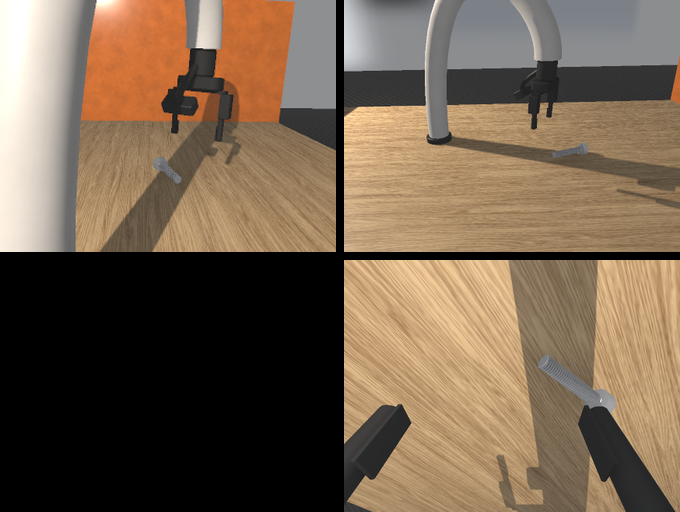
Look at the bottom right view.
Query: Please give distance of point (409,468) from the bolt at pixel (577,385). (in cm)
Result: ~37.6 cm
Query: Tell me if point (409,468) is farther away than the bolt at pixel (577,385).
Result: Yes
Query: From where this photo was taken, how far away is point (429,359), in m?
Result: Its depth is about 0.220 m.
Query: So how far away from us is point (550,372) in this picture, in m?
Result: Around 0.200 m.
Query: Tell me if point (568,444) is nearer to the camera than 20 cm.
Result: No
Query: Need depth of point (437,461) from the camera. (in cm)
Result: That's 33.8 cm.
